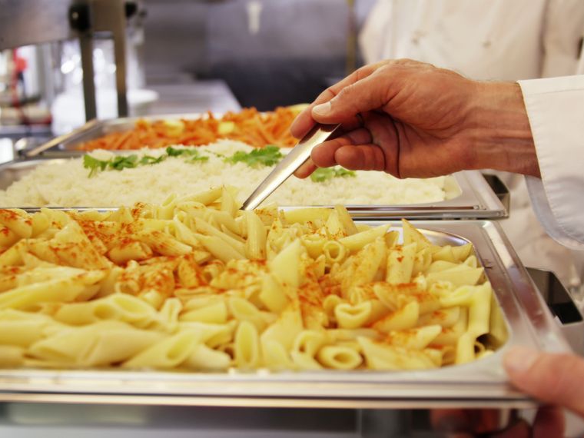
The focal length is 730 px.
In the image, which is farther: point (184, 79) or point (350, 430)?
point (184, 79)

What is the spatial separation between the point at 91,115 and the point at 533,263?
165 centimetres

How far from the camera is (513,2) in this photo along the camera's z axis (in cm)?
266

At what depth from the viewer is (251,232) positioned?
113 centimetres

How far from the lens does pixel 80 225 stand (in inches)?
44.2

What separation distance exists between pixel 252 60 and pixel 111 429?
16.3ft

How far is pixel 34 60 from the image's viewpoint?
16.1 ft

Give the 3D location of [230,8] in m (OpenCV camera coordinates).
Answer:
(-0.45, -1.55, 5.34)

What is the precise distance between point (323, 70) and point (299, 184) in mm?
3896

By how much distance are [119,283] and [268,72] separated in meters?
4.70

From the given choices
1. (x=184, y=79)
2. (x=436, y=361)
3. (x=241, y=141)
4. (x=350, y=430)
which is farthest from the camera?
(x=184, y=79)

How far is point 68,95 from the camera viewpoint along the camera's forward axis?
14.2ft

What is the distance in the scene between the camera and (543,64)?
2.75 m

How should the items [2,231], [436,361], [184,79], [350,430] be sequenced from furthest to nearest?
[184,79], [2,231], [436,361], [350,430]

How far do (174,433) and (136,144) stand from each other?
5.62 feet

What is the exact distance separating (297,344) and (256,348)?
47 mm

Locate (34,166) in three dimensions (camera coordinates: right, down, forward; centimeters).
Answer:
(-71, -15, 198)

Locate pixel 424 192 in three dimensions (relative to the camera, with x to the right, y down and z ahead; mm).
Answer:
(302, -61, 1680)

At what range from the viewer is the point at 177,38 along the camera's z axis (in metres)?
5.37

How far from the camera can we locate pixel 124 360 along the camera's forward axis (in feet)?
2.64

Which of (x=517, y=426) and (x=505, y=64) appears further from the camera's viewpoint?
(x=505, y=64)

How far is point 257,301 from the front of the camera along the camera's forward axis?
92cm

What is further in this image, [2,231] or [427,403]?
[2,231]
